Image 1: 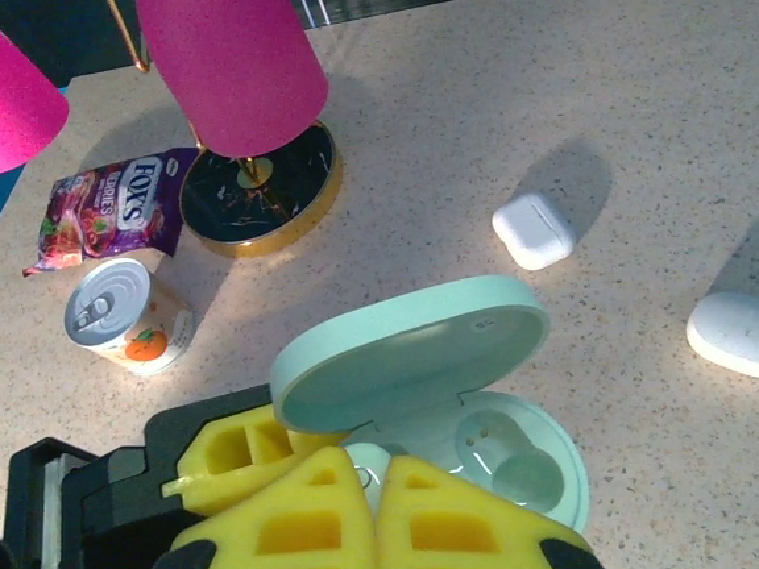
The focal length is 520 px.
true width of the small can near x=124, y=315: 0.068 metres.
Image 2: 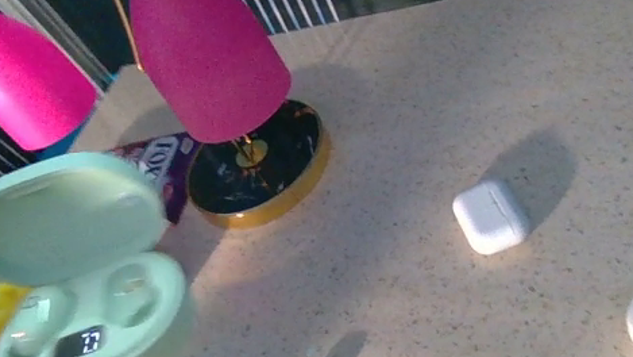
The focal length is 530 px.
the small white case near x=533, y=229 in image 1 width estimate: 0.044 metres.
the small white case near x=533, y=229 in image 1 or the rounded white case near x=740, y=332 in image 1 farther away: The small white case.
